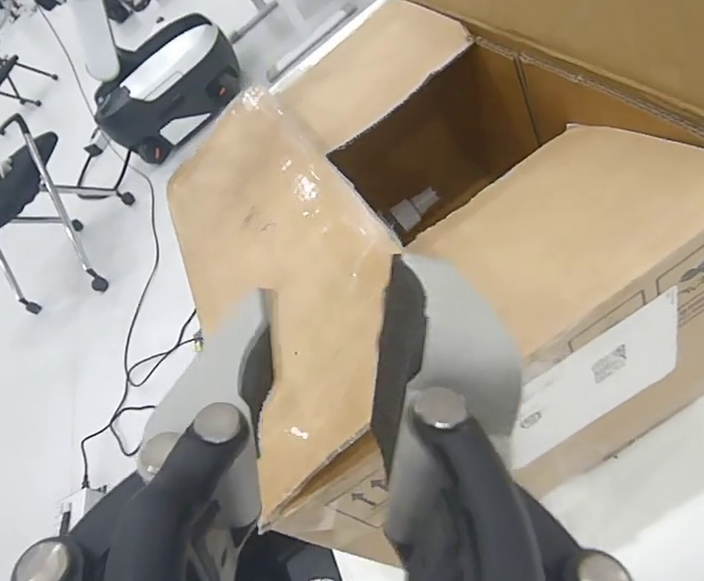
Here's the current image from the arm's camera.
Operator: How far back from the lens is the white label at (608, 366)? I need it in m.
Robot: 0.21
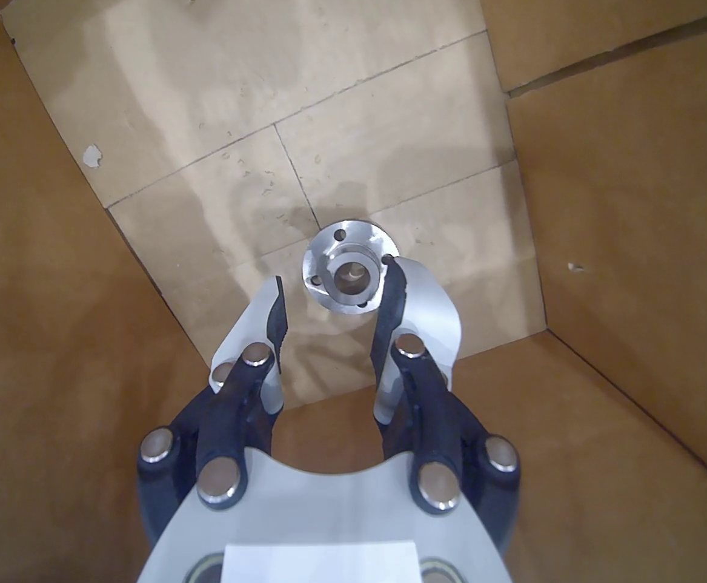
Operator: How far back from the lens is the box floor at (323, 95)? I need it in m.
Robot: 0.14
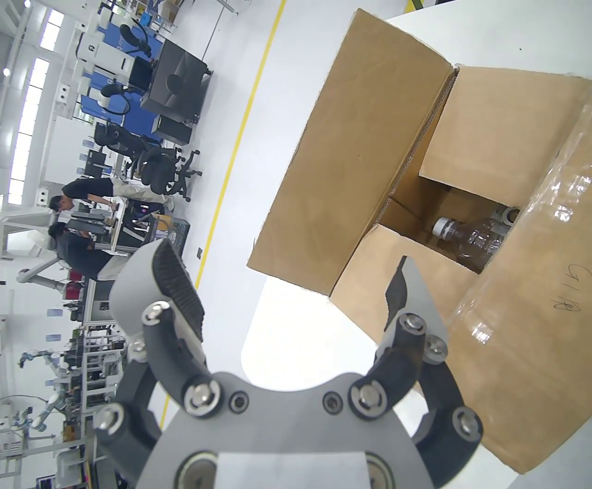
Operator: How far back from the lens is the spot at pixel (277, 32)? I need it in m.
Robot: 1.93
